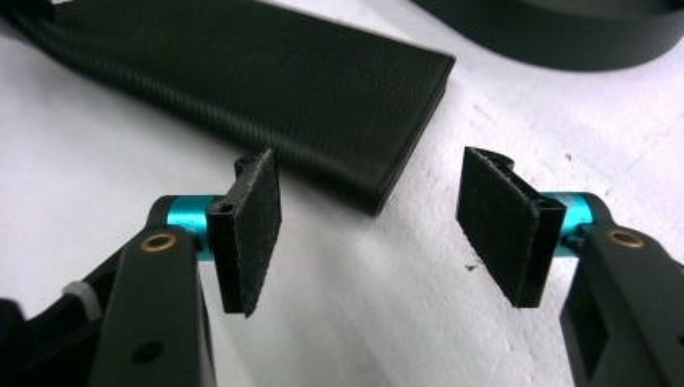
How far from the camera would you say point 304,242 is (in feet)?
0.43

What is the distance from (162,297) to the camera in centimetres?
5.7

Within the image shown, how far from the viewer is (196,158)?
6.05 inches

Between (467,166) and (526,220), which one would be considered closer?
(526,220)

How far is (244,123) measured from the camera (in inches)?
4.63

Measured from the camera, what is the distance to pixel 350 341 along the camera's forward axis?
11.4 cm

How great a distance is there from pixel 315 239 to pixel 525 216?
77mm

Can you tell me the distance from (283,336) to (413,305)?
1.77 inches

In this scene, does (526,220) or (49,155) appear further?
(49,155)

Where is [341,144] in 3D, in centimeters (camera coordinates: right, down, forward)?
(0.0, -1.6, 11.4)

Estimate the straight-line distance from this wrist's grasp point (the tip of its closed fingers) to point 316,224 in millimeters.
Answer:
31

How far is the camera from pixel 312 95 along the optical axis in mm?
136

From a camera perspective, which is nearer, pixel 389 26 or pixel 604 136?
pixel 604 136

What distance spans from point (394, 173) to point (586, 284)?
5.8 cm

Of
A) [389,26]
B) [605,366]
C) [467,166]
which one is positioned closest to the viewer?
[605,366]

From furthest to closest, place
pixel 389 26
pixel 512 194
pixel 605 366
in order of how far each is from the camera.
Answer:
1. pixel 389 26
2. pixel 512 194
3. pixel 605 366

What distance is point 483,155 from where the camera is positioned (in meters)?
0.10

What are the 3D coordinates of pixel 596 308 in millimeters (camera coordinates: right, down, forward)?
(50, 23, 68)

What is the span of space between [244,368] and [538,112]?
164 mm

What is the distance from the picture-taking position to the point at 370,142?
0.12m

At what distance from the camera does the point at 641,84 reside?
173 mm

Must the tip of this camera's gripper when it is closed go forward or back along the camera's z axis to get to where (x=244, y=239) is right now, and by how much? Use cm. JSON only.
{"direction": "back", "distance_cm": 3.6}

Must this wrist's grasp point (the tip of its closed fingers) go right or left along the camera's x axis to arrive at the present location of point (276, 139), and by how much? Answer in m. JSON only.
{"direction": "left", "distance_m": 0.030}

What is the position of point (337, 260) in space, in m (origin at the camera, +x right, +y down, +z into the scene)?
(-0.001, 0.025, 0.129)

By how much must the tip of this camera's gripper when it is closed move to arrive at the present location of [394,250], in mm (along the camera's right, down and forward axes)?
(11, 15, 18)

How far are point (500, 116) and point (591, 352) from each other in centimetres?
12.0

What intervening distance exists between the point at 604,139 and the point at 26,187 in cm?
25.2
